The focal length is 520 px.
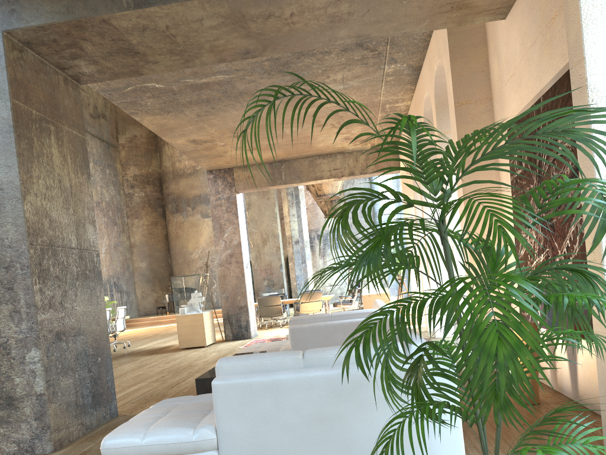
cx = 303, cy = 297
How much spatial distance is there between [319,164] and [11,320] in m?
8.39

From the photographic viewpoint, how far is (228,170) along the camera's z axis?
11613mm

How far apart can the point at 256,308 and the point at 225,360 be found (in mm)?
11483

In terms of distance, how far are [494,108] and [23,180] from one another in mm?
4393

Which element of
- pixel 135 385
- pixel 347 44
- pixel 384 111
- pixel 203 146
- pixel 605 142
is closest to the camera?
pixel 605 142

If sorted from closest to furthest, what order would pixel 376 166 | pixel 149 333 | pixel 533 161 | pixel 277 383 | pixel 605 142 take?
pixel 605 142 → pixel 277 383 → pixel 533 161 → pixel 376 166 → pixel 149 333

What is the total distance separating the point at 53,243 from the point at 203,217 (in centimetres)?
2151

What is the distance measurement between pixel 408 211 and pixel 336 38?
22.7ft

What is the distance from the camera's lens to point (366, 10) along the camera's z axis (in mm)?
4239

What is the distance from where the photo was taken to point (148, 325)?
23040 mm

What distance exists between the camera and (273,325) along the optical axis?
14160 mm

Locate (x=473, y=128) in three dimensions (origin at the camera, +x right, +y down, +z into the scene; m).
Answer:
(1.74, -1.73, 5.32)

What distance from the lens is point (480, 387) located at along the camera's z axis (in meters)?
1.64

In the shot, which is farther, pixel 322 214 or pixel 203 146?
pixel 322 214

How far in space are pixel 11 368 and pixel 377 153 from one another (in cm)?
896

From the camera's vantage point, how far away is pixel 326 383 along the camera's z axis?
2.85 m

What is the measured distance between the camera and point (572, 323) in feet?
7.67

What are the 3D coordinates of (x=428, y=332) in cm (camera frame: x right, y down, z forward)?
(228, 62, 941)

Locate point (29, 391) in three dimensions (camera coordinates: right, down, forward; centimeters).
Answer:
(-213, 73, 406)

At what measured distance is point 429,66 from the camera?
6514 mm

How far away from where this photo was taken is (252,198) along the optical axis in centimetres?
1859

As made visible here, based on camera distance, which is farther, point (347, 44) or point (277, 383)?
point (347, 44)

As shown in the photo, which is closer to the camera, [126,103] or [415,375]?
[415,375]
